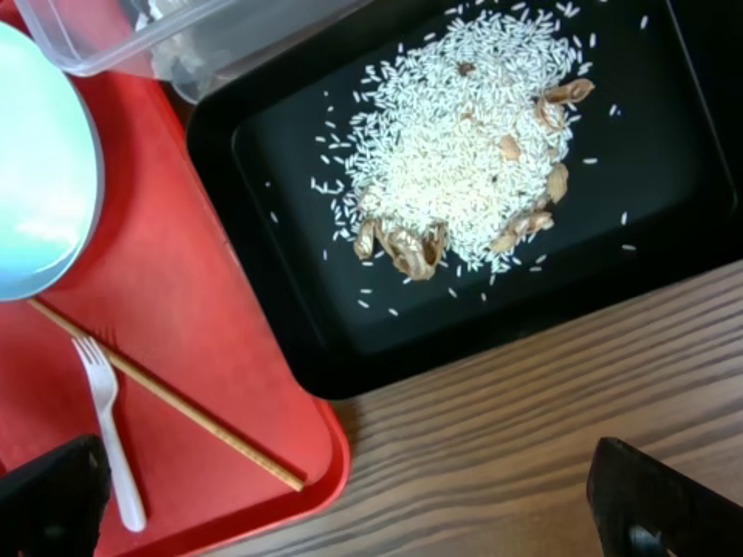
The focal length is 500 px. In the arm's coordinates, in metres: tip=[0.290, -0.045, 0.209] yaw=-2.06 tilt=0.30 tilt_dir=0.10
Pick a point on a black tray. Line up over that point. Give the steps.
Black tray: at (701, 170)
Going straight down, the gripper lands at: (410, 274)
Error right in the picture ≈ 0.153 m
Error up in the picture ≈ 0.060 m
Picture right, in the arm's axes = (cos(yaw), sin(yaw)) = (cos(-2.06), sin(-2.06)) = (-0.470, -0.883)
Picture up, in the arm's axes = (-sin(yaw), cos(yaw)) = (0.883, -0.470)
Move = error right × picture right + error up × picture up = 0.153 × (-0.470, -0.883) + 0.060 × (0.883, -0.470) = (-0.019, -0.163) m
New position = tip + move = (0.290, -0.045) + (-0.019, -0.163) = (0.271, -0.208) m
Distance to move = √((-0.019)² + (-0.163)²) = 0.164 m
Lined up to begin with (within 0.02 m)? 0.164 ≥ 0.02, so no
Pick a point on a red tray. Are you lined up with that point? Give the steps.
Red tray: at (155, 291)
Going straight down, the gripper lands at: (410, 274)
Error right in the picture ≈ -0.173 m
Error up in the picture ≈ -0.021 m
Picture right, in the arm's axes = (cos(yaw), sin(yaw)) = (cos(-2.06), sin(-2.06)) = (-0.470, -0.883)
Picture up, in the arm's axes = (-sin(yaw), cos(yaw)) = (0.883, -0.470)
Move = error right × picture right + error up × picture up = -0.173 × (-0.470, -0.883) + (-0.021) × (0.883, -0.470) = (0.063, 0.163) m
New position = tip + move = (0.290, -0.045) + (0.063, 0.163) = (0.353, 0.118) m
Distance to move = √(0.063² + 0.163²) = 0.175 m
Lined up (within 0.02 m)? 0.175 ≥ 0.02, so no
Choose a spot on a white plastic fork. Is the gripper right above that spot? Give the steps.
White plastic fork: at (102, 384)
Going straight down, the gripper lands at: (410, 274)
Error right in the picture ≈ -0.218 m
Error up in the picture ≈ -0.090 m
Picture right, in the arm's axes = (cos(yaw), sin(yaw)) = (cos(-2.06), sin(-2.06)) = (-0.470, -0.883)
Picture up, in the arm's axes = (-sin(yaw), cos(yaw)) = (0.883, -0.470)
Move = error right × picture right + error up × picture up = -0.218 × (-0.470, -0.883) + (-0.090) × (0.883, -0.470) = (0.023, 0.235) m
New position = tip + move = (0.290, -0.045) + (0.023, 0.235) = (0.313, 0.190) m
Distance to move = √(0.023² + 0.235²) = 0.236 m
Lined up (within 0.02 m)? 0.236 ≥ 0.02, so no
